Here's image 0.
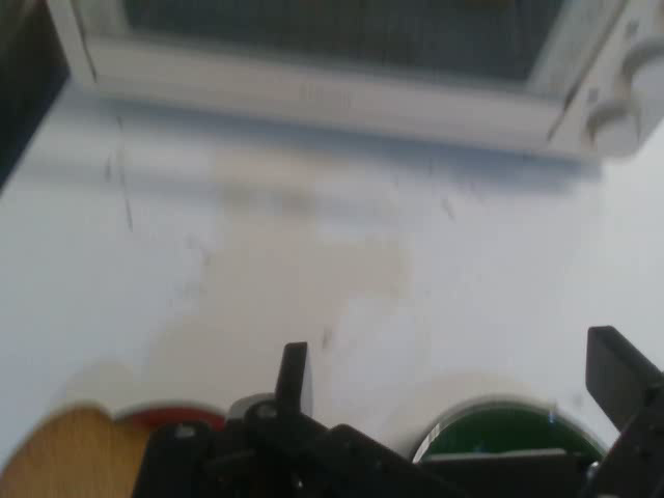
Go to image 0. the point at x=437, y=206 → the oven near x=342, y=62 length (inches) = 5.6
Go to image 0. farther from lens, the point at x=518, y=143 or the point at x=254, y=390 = point at x=518, y=143
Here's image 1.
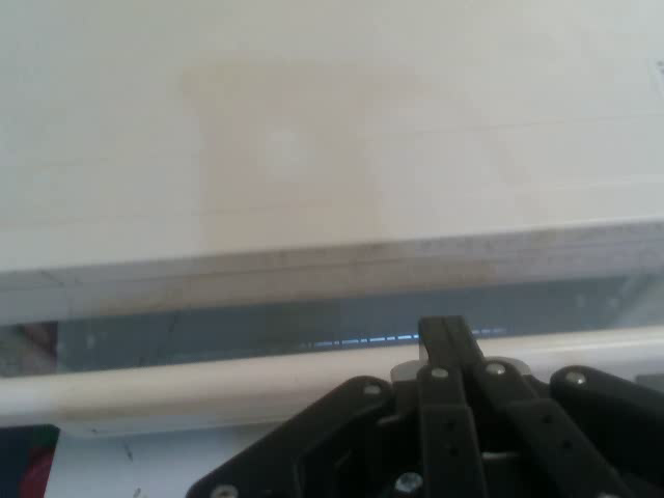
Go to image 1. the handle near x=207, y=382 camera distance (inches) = 10.0
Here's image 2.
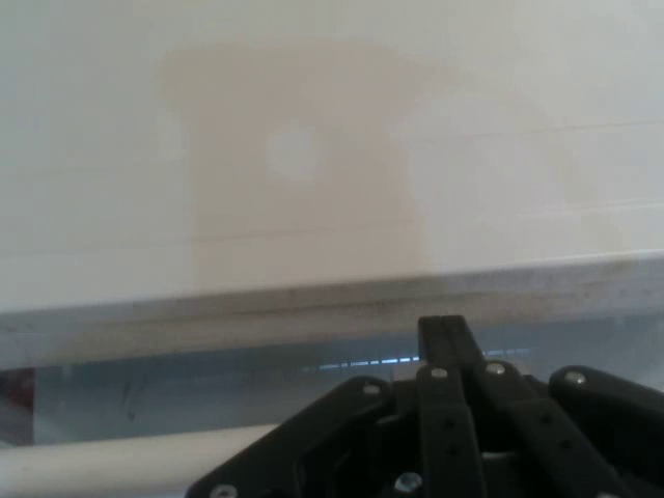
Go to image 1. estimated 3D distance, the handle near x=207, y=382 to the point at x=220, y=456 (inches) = 11.1
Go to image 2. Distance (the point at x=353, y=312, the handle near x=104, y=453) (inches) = 3.6
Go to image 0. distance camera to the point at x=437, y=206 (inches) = 21.1
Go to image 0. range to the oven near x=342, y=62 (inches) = 19.5
